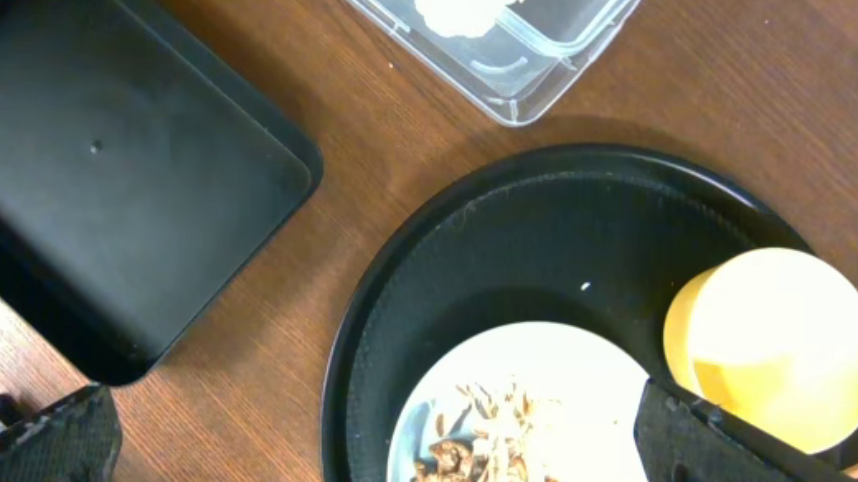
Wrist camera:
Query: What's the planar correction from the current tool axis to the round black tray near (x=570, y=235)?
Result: right 128 millimeters, then down 97 millimeters
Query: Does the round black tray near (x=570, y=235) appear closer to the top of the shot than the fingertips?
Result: yes
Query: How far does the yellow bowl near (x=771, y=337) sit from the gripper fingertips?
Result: 367 millimeters
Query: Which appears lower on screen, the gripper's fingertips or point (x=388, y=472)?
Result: point (x=388, y=472)
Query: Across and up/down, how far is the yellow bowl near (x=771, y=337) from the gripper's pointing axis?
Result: right 258 millimeters, then down 152 millimeters
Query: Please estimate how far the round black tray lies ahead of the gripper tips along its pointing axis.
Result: 253 millimeters
